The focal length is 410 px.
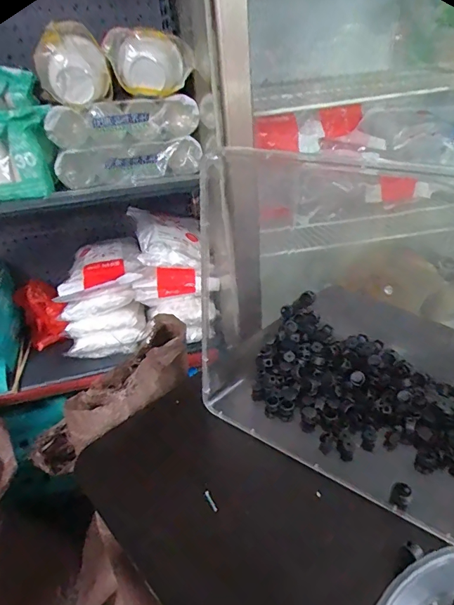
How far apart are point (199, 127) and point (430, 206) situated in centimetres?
60.5

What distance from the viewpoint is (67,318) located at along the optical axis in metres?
0.915

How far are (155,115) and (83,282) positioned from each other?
376 millimetres

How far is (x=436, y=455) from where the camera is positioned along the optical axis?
0.411 meters

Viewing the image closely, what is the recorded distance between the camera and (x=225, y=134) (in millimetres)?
604

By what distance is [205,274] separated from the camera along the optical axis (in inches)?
36.96

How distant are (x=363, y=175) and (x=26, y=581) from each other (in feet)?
3.757

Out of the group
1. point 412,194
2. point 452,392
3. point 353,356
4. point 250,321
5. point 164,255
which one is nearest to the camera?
point 452,392

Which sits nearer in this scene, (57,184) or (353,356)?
(353,356)

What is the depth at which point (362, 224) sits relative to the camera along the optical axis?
1.007 m

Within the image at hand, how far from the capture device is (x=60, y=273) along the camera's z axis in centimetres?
121.3

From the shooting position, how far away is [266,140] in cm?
77.7

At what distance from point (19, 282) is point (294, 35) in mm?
1014

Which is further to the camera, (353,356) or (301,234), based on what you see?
(301,234)

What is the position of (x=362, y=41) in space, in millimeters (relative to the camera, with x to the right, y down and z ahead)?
(362, -699, 1090)

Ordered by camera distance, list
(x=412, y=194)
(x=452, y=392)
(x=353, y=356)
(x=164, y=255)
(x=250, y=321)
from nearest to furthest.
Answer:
1. (x=452, y=392)
2. (x=353, y=356)
3. (x=250, y=321)
4. (x=164, y=255)
5. (x=412, y=194)

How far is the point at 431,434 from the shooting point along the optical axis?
430mm

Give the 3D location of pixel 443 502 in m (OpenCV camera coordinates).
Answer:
(0.234, 0.216, 0.440)

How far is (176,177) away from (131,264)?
0.747ft

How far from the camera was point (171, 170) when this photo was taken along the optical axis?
0.834 meters

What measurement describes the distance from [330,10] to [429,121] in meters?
0.393

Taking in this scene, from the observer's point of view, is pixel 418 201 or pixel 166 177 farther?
pixel 418 201

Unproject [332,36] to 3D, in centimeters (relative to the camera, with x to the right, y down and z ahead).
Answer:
(28.0, -70.3, 107.5)
